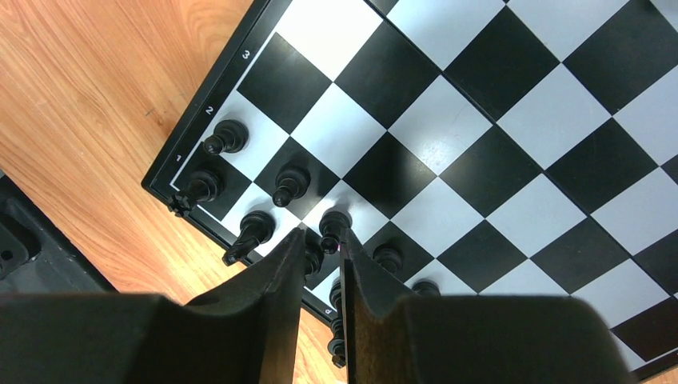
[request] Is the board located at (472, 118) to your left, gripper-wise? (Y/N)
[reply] N
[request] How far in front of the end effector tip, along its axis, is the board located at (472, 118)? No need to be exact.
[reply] approximately 4 centimetres
